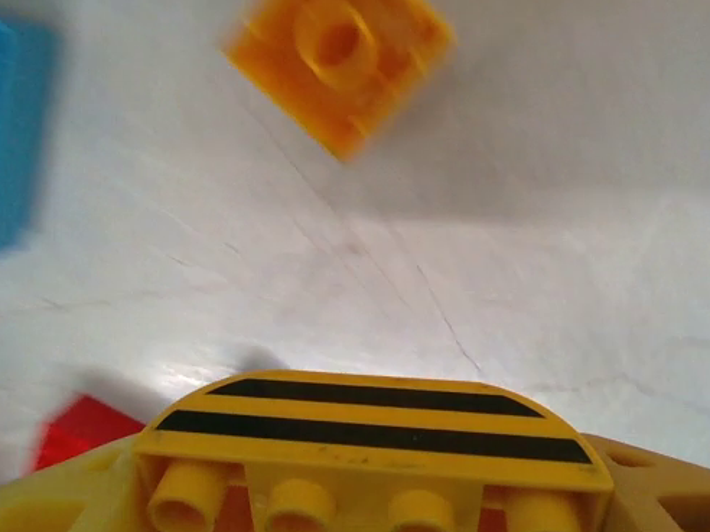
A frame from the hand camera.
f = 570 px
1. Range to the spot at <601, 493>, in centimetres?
Close to 6.7 centimetres.
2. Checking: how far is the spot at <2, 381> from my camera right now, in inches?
The camera is 7.5 inches from the spot at <2, 381>.
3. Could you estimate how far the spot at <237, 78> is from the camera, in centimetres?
14.9 centimetres from the camera.
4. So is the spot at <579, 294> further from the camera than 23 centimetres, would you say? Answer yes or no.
No
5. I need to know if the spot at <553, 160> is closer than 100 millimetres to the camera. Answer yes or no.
No
